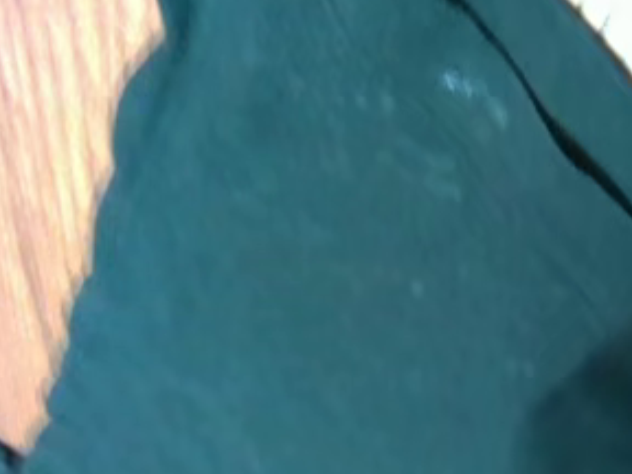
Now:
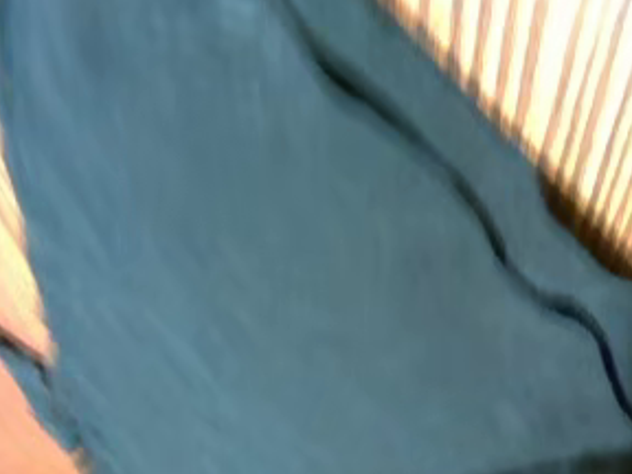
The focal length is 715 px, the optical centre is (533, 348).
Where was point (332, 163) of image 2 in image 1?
[525, 325]
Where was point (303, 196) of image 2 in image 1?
[475, 346]
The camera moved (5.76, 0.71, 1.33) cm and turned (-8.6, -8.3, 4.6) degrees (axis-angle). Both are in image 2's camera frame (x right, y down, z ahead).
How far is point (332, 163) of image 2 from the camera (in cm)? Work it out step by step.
Match in image 1: (525, 325)
Lens distortion: small
Corrected for the turn = (525, 325) rotated by (8.6, 8.3, -4.6) degrees = (624, 212)
Shift in x = 624 - 332 = 292 px
Pixels from centre = 624 - 533 = 91 px
Depth = (focal length * move right - pixels from centre * move ahead) / shift = (715 * 5.76 - 91 * 1.33) / 292 = (4118.4 - 121.03) / 292 = 3997.37 / 292 = 13.7 cm
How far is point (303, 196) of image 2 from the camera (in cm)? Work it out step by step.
Match in image 1: (475, 346)
Lens distortion: small
Corrected for the turn = (475, 346) rotated by (8.6, 8.3, -4.6) degrees = (574, 238)
Shift in x = 574 - 303 = 271 px
Pixels from centre = 574 - 533 = 41 px
Depth = (focal length * move right - pixels from centre * move ahead) / shift = (715 * 5.76 - 41 * 1.33) / 271 = (4118.4 - 54.53) / 271 = 4063.87 / 271 = 15.0 cm
